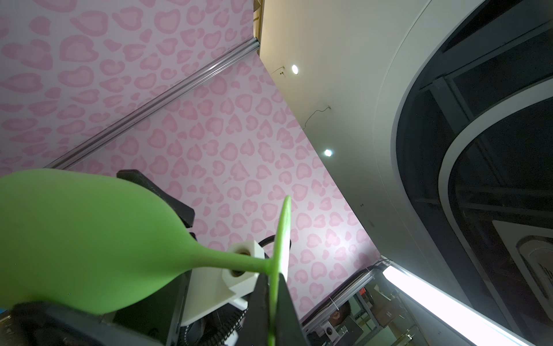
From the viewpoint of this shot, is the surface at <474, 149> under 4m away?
yes
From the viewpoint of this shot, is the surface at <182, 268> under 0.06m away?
no
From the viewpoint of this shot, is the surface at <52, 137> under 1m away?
yes
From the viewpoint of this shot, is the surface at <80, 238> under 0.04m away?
no
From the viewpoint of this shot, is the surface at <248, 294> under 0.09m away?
no
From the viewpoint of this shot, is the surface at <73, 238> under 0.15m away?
yes
